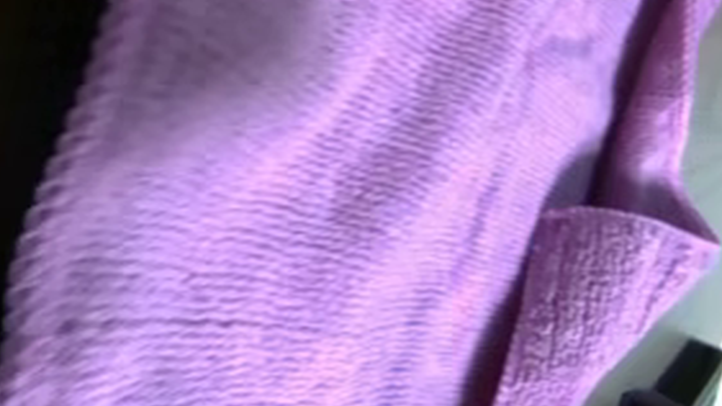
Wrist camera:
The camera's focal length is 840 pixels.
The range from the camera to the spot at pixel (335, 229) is 16.0 cm.
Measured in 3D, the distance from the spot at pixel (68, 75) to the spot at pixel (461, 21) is 9.9 cm.
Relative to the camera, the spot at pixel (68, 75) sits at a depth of 10.4 cm.
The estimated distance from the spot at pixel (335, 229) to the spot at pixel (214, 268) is 3.5 cm.
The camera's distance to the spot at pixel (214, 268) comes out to 13.0 cm.
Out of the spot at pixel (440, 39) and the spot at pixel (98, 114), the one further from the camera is the spot at pixel (440, 39).
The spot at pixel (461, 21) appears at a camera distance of 18.0 cm.
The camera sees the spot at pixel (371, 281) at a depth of 17.7 cm.
